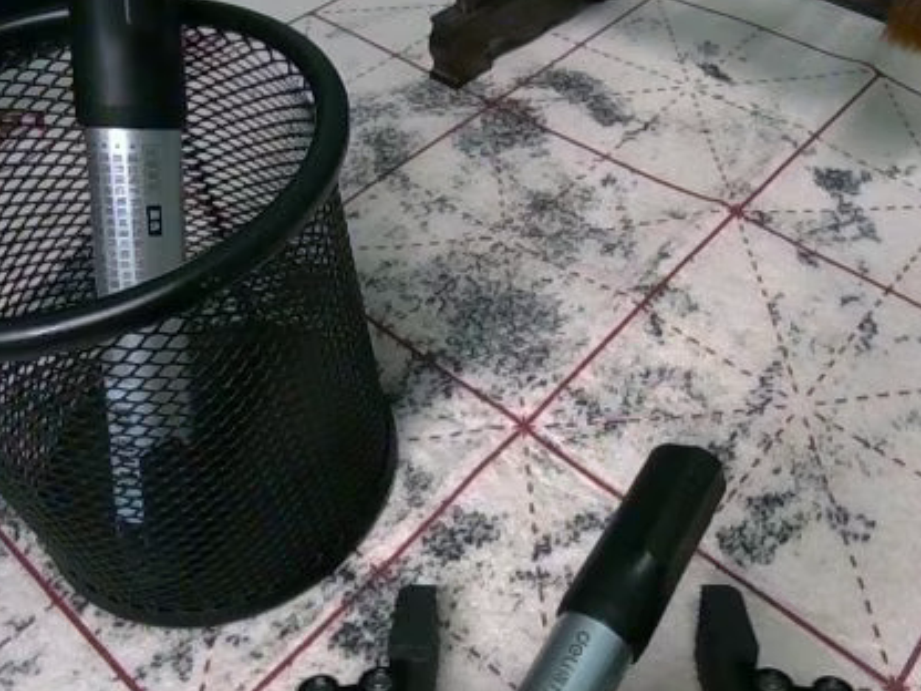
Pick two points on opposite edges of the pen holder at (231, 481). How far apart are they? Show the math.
Physical size ≈ 12.4 cm
Edge pixels: (57, 16), (143, 621)
Size in the image = √((143 − 57)² + (621 − 16)²) = 611 px
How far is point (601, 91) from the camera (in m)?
0.313
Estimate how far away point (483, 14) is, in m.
0.310
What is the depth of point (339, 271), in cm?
16.4
